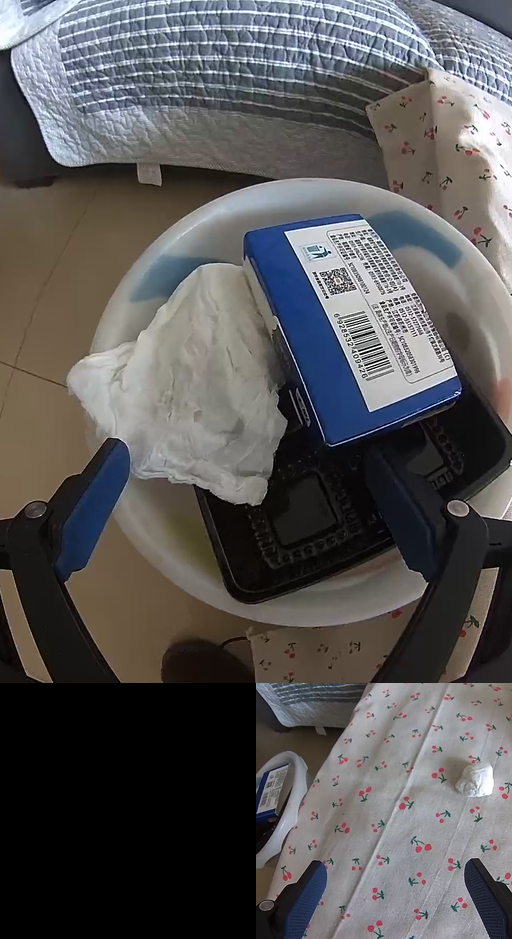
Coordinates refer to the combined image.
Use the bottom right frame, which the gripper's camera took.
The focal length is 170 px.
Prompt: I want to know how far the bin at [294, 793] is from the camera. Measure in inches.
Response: 9.1 in

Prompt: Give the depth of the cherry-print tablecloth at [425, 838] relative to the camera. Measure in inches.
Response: 6.8 in

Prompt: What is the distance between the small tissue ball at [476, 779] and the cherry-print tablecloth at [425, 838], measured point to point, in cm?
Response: 6.5 cm

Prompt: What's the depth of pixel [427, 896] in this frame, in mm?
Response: 153 mm

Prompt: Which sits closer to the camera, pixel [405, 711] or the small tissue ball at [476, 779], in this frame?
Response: The small tissue ball at [476, 779]

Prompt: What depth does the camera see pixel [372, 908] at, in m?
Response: 0.162 m

